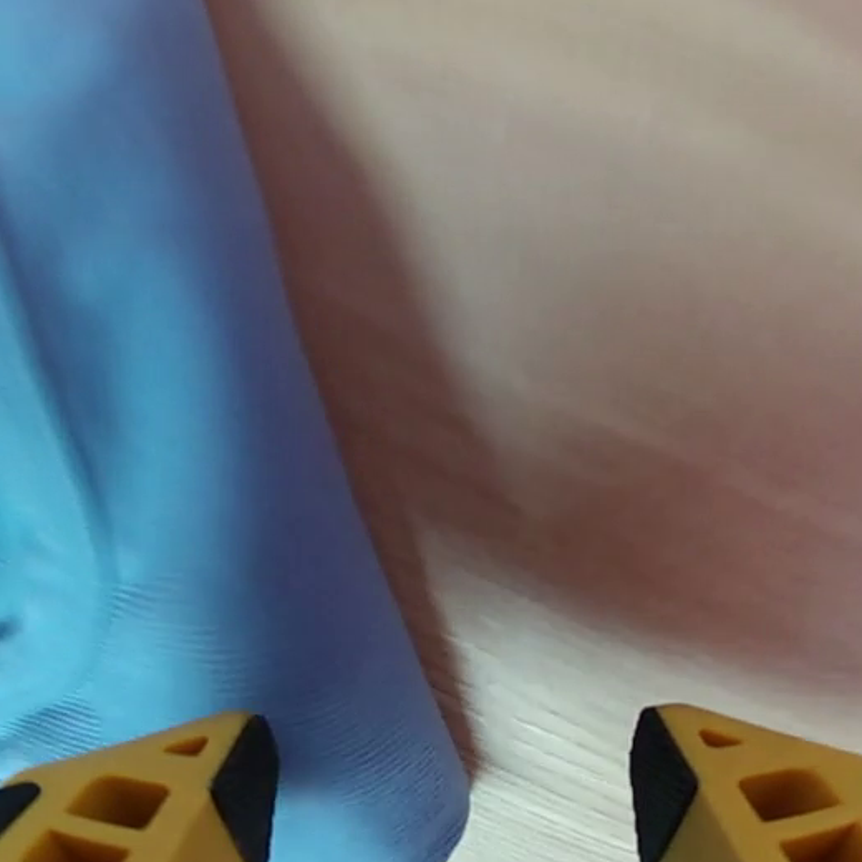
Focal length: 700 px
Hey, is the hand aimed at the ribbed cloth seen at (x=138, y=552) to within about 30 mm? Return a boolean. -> False
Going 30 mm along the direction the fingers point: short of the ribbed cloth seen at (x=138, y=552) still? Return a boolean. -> False
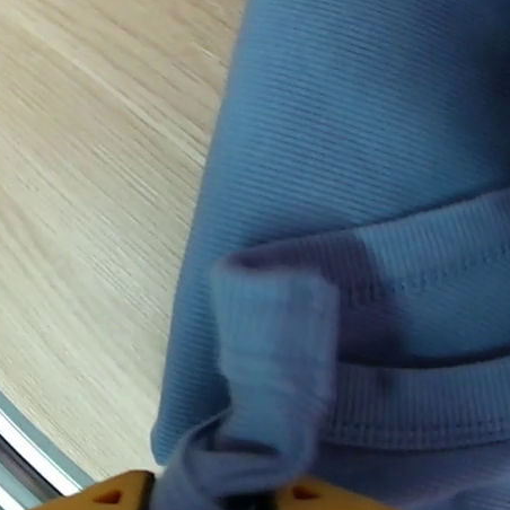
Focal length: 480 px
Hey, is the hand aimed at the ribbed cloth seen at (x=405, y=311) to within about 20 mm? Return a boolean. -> False
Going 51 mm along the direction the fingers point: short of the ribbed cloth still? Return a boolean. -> False
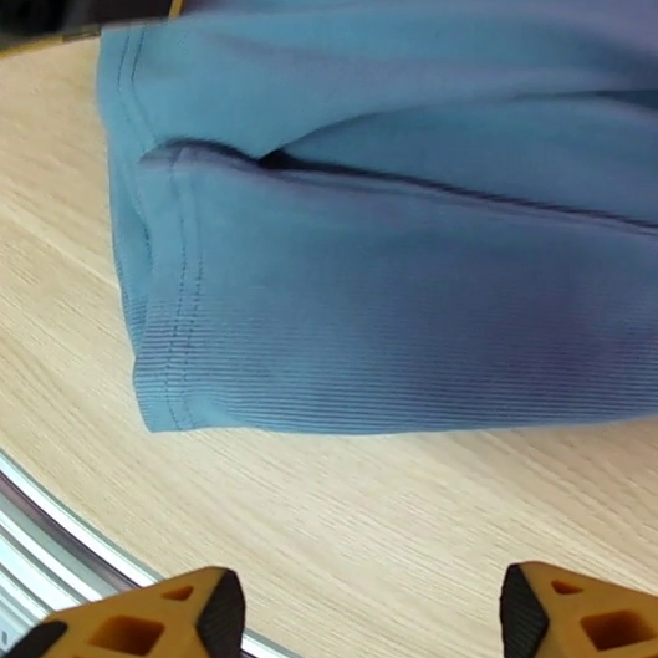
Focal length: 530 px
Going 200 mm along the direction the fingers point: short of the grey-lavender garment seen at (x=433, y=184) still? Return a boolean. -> False
